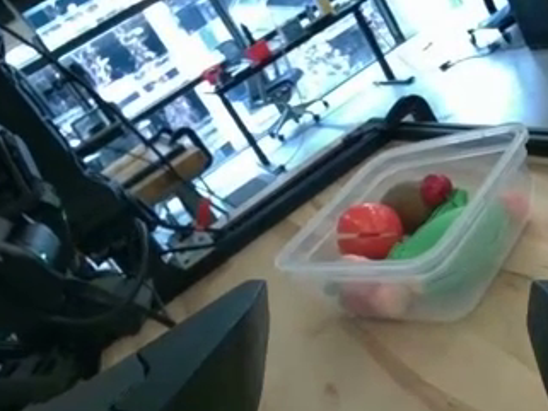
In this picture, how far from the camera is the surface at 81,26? 13.0 ft
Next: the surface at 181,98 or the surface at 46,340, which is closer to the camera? the surface at 46,340
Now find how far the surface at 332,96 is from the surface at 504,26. 4.0 ft
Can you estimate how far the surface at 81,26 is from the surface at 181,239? 11.8 ft
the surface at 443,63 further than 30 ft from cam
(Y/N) N
